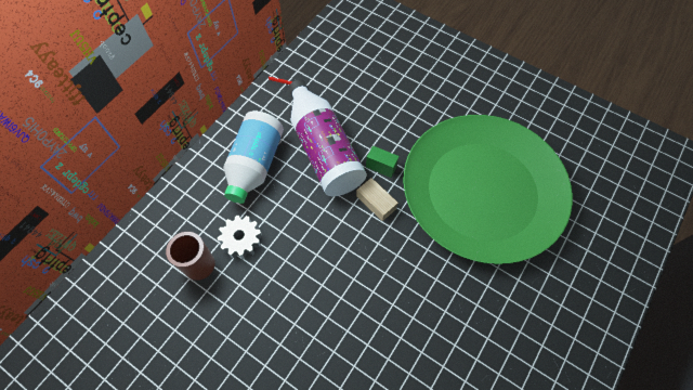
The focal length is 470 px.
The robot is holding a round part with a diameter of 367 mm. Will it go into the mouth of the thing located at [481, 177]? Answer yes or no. No.
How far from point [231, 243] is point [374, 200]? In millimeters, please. Around 212 mm.
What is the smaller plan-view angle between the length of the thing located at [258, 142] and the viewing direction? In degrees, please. Around 14 deg.
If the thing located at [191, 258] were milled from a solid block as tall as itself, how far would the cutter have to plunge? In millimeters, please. Around 62 mm.
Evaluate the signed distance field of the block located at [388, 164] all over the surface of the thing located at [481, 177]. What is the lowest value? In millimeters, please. Around 12 mm.
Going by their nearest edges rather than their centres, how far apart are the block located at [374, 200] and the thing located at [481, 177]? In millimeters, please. Around 13 mm.
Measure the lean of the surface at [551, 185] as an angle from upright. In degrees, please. Around 63 deg.
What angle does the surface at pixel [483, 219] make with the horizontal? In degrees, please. Around 0 deg.
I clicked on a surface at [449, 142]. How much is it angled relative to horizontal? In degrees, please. Around 25 deg.
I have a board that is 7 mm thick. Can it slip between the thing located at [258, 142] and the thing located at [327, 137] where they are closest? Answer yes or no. Yes.
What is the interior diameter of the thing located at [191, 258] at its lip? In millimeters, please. Around 38 mm.
